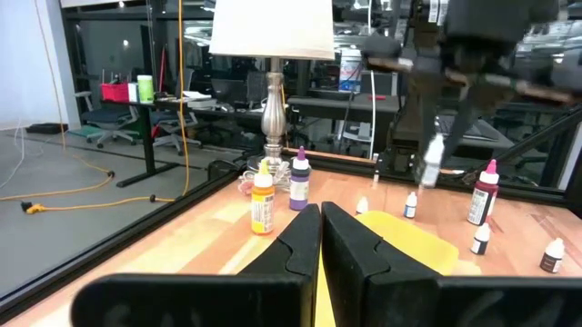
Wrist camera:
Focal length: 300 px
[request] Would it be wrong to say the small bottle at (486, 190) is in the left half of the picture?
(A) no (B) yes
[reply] B
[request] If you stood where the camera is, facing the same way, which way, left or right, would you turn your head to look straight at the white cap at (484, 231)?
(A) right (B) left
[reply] A
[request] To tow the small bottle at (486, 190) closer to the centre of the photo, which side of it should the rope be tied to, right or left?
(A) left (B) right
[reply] A
